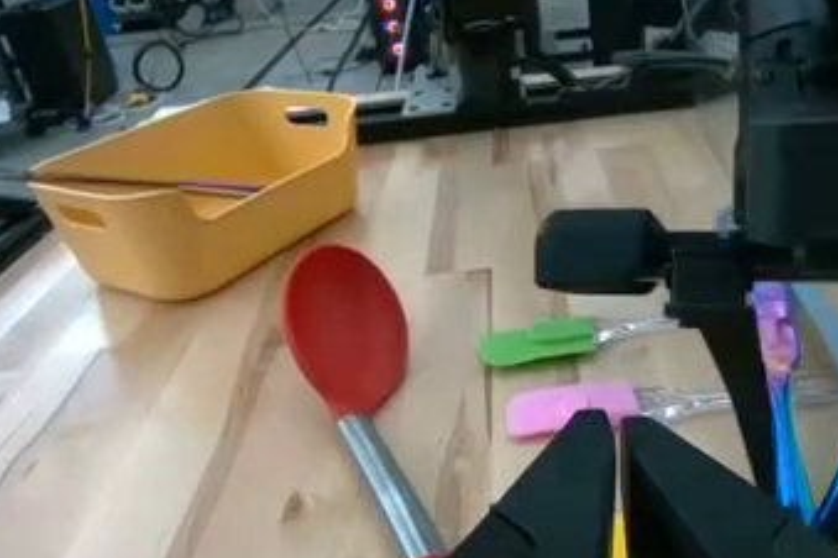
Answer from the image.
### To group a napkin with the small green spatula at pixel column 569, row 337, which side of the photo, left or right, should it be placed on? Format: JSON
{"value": "right"}

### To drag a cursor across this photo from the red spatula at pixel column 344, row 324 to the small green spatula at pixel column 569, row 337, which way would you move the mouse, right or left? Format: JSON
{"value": "right"}

